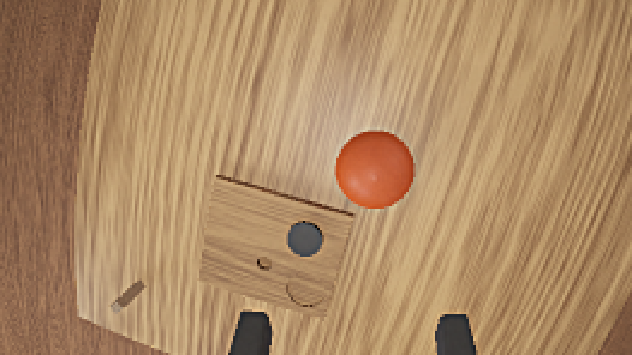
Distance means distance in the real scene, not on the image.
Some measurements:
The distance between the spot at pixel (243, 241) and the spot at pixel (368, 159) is 6.4in.
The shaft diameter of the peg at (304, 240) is 1.3in.
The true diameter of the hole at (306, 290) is 1.5in.
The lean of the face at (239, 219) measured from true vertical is 90 deg.
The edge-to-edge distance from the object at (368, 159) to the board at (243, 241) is 1.0in.
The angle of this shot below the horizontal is 74 deg.
